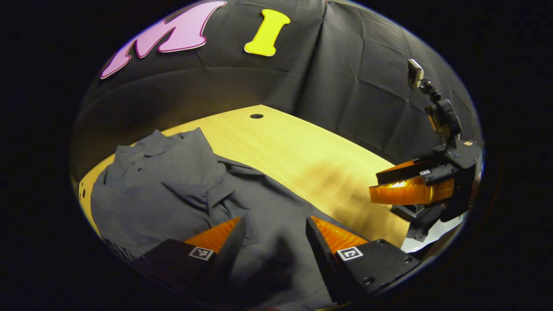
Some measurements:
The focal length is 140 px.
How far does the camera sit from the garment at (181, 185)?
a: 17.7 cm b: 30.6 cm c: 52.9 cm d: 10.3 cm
a
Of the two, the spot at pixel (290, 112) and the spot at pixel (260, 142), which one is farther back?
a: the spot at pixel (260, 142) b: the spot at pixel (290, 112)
b
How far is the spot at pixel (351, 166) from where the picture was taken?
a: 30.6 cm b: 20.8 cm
a
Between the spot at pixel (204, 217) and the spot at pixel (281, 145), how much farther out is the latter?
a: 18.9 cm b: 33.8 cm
a
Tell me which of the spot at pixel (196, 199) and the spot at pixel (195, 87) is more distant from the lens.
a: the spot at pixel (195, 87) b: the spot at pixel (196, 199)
a
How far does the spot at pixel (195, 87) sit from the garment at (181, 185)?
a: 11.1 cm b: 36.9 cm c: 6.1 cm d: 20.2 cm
b
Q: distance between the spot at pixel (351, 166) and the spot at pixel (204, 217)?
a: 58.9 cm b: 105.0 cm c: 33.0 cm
c
